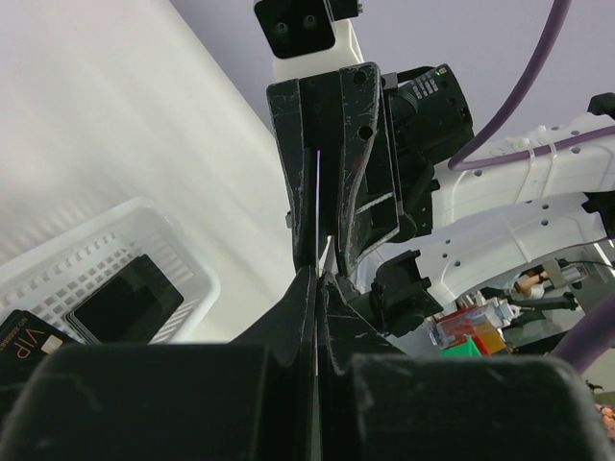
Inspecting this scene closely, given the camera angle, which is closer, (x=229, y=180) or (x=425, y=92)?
(x=425, y=92)

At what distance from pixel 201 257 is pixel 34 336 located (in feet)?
0.43

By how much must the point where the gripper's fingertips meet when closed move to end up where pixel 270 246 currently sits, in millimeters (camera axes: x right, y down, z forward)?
(-57, 1, 355)

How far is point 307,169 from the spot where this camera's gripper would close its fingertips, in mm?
73

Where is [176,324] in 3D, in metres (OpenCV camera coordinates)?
(-0.106, 0.072, 0.291)

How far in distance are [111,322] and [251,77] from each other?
1.822ft

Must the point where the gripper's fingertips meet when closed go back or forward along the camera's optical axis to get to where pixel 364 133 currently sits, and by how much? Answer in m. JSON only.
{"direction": "forward", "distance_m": 0.052}

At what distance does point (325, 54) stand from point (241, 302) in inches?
10.74

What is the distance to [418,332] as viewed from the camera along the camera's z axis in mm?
840

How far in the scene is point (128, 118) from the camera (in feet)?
1.30

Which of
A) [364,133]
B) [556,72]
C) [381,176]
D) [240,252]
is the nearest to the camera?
[364,133]

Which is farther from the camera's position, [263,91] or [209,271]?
[263,91]

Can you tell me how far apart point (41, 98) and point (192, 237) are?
17.7 cm

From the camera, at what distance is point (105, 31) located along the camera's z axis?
433 mm

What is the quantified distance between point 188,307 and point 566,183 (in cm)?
35.8

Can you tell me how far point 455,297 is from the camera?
0.46 meters

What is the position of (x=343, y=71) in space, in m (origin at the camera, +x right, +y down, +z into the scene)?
(0.017, -0.089, 0.208)

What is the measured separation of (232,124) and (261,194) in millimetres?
125

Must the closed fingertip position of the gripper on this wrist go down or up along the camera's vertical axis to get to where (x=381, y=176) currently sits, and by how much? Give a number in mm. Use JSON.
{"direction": "up", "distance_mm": 52}

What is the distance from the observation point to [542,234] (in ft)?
1.33

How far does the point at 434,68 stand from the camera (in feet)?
0.95

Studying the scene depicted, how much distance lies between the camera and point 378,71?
20.3cm

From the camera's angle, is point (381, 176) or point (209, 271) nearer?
point (381, 176)

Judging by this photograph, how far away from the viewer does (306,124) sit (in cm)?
21.5

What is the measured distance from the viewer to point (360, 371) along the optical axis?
33mm

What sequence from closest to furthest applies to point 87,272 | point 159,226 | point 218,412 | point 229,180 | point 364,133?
1. point 218,412
2. point 364,133
3. point 87,272
4. point 159,226
5. point 229,180

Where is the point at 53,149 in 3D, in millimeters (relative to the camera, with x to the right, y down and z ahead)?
(-213, -67, 305)
